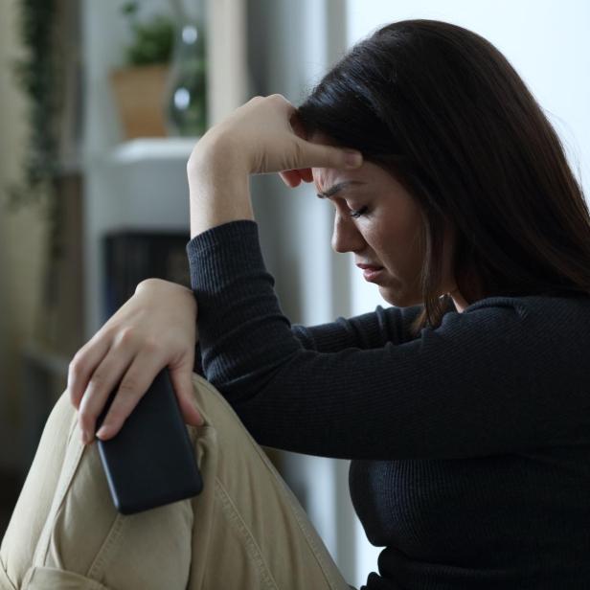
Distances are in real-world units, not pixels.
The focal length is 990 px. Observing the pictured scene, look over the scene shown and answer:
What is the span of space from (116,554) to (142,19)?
201 cm

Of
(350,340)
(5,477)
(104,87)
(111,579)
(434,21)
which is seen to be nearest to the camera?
(111,579)

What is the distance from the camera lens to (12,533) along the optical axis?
0.96 meters

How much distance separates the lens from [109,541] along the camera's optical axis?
0.84 metres

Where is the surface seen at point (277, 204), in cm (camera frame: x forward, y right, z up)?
(214, -4, 19)

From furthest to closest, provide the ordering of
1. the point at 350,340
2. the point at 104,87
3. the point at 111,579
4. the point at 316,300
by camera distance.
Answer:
the point at 104,87 → the point at 316,300 → the point at 350,340 → the point at 111,579

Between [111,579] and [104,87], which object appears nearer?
[111,579]

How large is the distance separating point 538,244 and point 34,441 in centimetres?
245

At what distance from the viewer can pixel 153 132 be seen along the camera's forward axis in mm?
2385

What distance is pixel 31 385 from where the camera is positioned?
318 centimetres

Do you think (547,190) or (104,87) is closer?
(547,190)

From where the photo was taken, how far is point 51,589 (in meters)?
0.84

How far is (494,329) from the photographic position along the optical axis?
0.87m

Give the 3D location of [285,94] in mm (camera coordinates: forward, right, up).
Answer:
(2002, -18, 404)

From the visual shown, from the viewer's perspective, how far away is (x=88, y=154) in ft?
8.67

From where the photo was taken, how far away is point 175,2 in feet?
8.11

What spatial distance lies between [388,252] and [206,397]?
26 centimetres

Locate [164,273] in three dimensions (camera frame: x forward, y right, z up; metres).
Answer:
(2.38, -0.31, 0.05)

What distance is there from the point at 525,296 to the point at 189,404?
1.09ft

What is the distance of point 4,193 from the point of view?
10.8 feet

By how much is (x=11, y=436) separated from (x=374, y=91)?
2.73 metres

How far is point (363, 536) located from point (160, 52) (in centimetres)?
130
